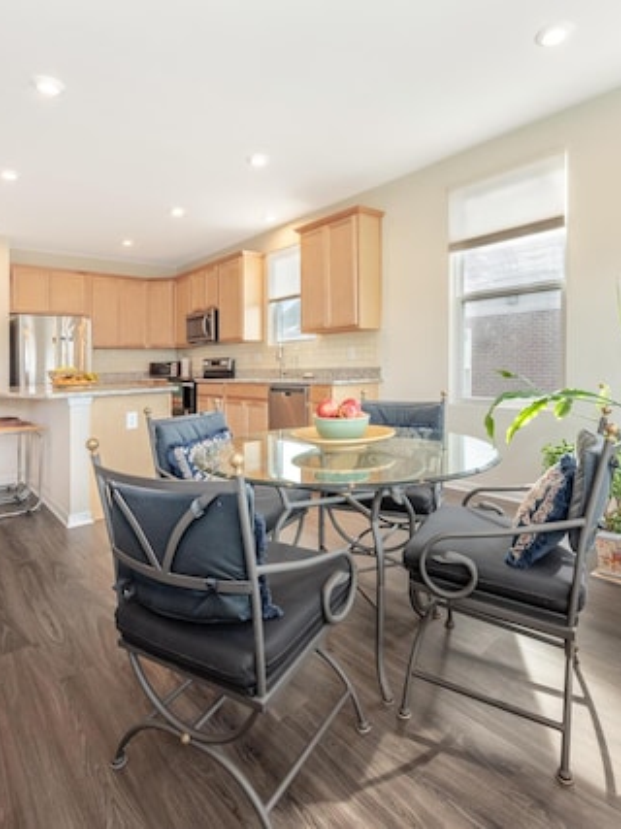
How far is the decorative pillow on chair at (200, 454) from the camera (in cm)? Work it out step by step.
Edge pixels: (168, 455), (228, 454)
Physical size ~ 24.4 cm
Apparent size = sqrt((228 - 168)**2 + (455 - 454)**2) = 60 px
Focal length ~ 510 px
Distance from the camera = focal length * physical size / apparent size = 510 * 24.4 / 60 = 207.4 cm
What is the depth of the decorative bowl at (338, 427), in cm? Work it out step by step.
Edge pixels: (314, 425), (368, 424)
Physical size ~ 22.9 cm
Apparent size = sqrt((368 - 314)**2 + (425 - 424)**2) = 54 px
Distance from the camera = focal length * physical size / apparent size = 510 * 22.9 / 54 = 216.3 cm
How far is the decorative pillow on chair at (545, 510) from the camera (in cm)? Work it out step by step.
Edge pixels: (561, 456), (534, 565)
Physical size ~ 32.9 cm
Apparent size = sqrt((561 - 534)**2 + (565 - 456)**2) = 112 px
Distance from the camera = focal length * physical size / apparent size = 510 * 32.9 / 112 = 149.8 cm
